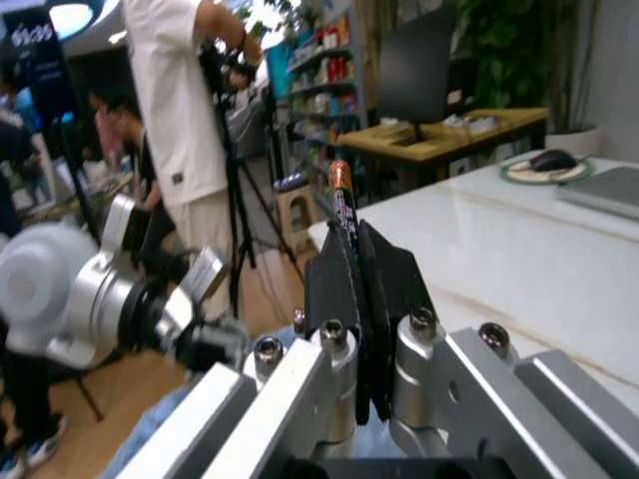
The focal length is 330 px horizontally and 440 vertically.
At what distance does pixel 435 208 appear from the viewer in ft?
2.789

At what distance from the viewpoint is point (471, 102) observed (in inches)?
80.22

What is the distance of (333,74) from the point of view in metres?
3.226

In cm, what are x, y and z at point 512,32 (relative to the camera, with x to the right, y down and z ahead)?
(143.3, -112.1, 229.6)

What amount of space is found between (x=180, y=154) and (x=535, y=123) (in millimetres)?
1618

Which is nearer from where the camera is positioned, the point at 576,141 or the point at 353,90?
the point at 576,141

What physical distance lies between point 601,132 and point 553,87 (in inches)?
17.05

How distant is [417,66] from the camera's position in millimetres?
1563

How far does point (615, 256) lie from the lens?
51.2 centimetres

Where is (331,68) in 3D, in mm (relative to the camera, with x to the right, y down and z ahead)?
(184, -1291, 3233)

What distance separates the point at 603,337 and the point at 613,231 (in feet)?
0.920

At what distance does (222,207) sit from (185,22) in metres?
0.521

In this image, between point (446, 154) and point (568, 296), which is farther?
point (446, 154)

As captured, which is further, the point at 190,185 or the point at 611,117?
the point at 611,117

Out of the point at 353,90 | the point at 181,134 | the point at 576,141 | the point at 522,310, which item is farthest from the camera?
the point at 353,90

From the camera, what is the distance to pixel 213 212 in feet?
4.322

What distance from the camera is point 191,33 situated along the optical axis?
3.632 ft

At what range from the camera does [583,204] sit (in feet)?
2.229

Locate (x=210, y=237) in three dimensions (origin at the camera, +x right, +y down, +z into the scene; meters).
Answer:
(-0.427, -0.011, 1.337)

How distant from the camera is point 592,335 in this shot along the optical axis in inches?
15.56

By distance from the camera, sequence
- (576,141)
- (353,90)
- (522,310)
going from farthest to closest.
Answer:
(353,90), (576,141), (522,310)

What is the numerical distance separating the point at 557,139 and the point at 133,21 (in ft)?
8.481

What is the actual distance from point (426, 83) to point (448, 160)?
28.7 centimetres
